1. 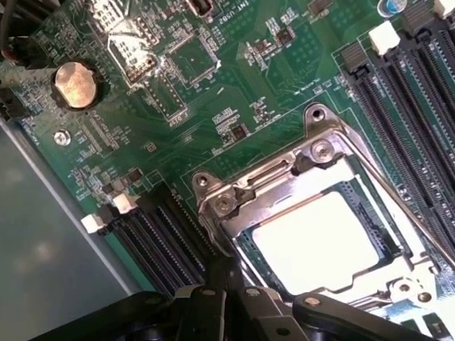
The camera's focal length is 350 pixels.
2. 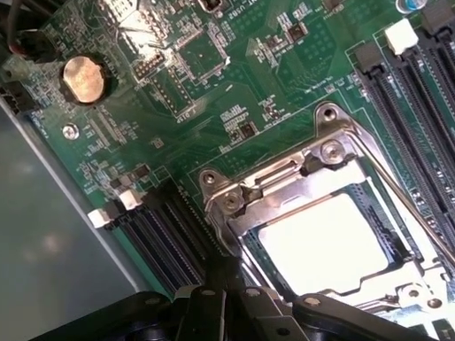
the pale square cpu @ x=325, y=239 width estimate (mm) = 42
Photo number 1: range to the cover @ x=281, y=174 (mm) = 141
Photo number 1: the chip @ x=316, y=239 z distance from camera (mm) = 145
